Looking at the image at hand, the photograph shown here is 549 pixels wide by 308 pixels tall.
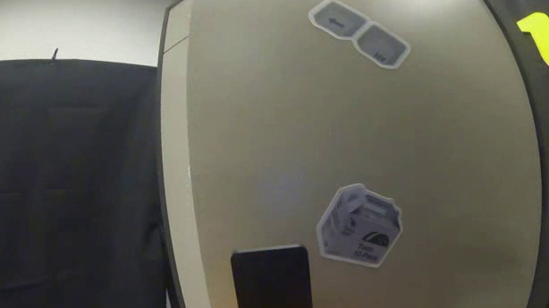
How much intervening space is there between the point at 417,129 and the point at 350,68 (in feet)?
0.163

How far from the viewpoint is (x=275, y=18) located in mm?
149

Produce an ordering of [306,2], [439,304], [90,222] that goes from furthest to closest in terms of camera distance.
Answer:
[90,222], [306,2], [439,304]

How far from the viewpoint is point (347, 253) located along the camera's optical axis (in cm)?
13.0

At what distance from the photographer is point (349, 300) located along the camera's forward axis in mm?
127

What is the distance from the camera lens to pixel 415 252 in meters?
0.128

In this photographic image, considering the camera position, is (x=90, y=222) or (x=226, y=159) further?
(x=90, y=222)

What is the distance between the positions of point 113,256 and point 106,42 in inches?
59.52

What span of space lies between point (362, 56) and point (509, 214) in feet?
0.432

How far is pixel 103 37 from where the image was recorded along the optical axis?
1.507m

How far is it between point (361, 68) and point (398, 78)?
20mm

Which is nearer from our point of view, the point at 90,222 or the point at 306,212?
the point at 306,212

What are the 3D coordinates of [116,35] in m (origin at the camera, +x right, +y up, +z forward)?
(-1.040, 0.983, 1.577)

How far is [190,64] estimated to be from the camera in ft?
0.492

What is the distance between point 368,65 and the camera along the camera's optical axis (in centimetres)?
14.1

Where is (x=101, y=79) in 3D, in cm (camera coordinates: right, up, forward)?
(-69.3, 39.1, 98.7)

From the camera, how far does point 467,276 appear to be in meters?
0.122

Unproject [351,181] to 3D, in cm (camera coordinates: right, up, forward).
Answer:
(3.8, -1.4, 13.5)

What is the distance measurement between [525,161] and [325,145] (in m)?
0.124

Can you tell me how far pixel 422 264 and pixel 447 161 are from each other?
6.5cm

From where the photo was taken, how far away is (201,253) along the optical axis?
0.441 feet

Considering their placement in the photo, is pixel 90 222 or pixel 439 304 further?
pixel 90 222

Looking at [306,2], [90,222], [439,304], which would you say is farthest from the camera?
[90,222]
